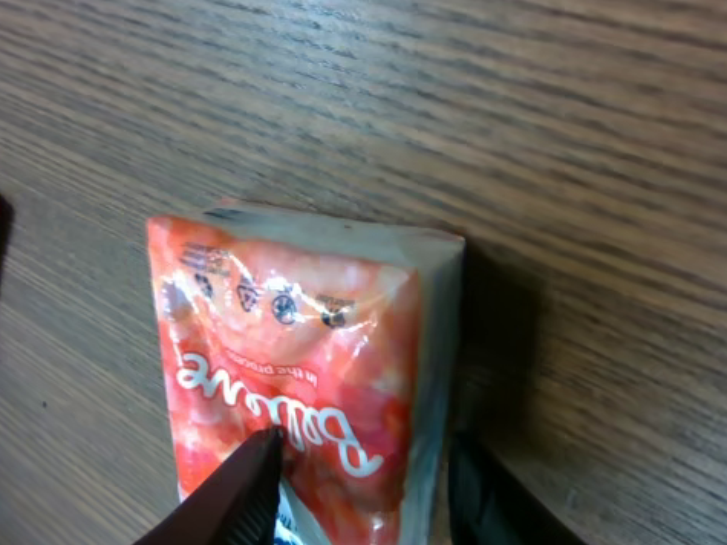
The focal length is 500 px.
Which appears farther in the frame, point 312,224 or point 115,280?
point 115,280

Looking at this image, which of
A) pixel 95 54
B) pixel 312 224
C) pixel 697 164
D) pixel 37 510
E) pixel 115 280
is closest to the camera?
pixel 697 164

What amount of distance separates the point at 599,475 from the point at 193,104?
0.108 m

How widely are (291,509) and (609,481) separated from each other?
0.057 metres

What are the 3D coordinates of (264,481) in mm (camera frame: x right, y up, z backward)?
(-16, -33, -79)

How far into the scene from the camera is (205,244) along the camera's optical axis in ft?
0.272

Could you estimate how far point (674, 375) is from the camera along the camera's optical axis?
0.255 ft

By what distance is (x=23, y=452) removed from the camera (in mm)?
195

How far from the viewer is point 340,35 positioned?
0.087 metres

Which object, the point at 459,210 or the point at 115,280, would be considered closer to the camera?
the point at 459,210

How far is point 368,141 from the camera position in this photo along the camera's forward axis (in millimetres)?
90

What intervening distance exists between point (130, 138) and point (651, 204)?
11.0 cm

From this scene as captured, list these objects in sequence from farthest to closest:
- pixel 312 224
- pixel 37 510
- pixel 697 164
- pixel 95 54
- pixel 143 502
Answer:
1. pixel 37 510
2. pixel 143 502
3. pixel 95 54
4. pixel 312 224
5. pixel 697 164

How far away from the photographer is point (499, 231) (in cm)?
8.4

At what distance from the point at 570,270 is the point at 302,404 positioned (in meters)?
0.048

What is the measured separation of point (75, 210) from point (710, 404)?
0.493 feet

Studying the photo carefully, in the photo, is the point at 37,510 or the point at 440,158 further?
the point at 37,510

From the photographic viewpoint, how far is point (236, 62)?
98 mm

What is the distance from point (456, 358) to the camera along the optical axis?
94 millimetres

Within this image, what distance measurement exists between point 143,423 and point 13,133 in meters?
0.091

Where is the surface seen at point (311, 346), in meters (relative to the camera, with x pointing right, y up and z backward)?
(-0.008, -0.011, -0.076)

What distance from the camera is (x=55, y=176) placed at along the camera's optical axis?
13.5 centimetres

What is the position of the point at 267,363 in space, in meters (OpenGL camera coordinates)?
(-0.016, -0.015, -0.081)
